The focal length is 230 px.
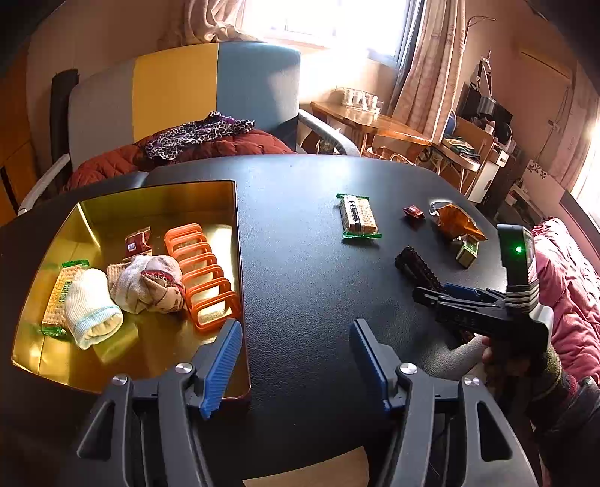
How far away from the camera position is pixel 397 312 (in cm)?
25.6

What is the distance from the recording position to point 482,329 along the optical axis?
0.473 ft

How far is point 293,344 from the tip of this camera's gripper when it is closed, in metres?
0.10

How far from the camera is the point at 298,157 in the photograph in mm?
519

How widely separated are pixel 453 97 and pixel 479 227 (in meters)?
1.30

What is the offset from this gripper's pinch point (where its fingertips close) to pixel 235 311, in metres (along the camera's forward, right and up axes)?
(0.082, -0.057, -0.013)

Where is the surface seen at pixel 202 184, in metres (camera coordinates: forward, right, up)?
(0.292, -0.129, 0.107)

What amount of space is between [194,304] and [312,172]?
14.95 inches

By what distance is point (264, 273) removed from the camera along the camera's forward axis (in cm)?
27.0

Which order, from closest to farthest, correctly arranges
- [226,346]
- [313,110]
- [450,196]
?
[226,346] < [450,196] < [313,110]

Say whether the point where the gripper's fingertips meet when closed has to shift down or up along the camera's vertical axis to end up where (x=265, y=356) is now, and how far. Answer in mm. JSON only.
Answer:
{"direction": "down", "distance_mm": 55}

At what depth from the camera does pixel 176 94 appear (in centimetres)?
67.0

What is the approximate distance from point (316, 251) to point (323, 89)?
133.0 cm

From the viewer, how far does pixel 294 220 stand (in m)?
0.35

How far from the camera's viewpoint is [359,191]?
44.3cm

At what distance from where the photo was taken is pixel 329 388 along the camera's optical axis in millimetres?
189

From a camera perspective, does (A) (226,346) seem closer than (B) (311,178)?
Yes

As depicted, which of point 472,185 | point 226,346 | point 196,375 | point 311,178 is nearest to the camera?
point 196,375

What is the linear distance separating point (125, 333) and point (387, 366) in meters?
0.24

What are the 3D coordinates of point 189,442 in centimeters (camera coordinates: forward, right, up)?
(4.2, -2.8, -4.8)

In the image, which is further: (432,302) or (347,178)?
(347,178)

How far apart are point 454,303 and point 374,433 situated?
0.481 feet

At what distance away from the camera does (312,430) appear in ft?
0.53

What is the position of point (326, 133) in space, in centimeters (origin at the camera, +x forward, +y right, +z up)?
(74.3, 11.2, 46.6)

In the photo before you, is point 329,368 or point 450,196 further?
point 450,196

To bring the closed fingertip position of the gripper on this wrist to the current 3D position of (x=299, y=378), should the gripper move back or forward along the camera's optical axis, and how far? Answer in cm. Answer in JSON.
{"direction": "forward", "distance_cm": 6.2}

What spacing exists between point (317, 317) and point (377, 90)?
163.0 centimetres
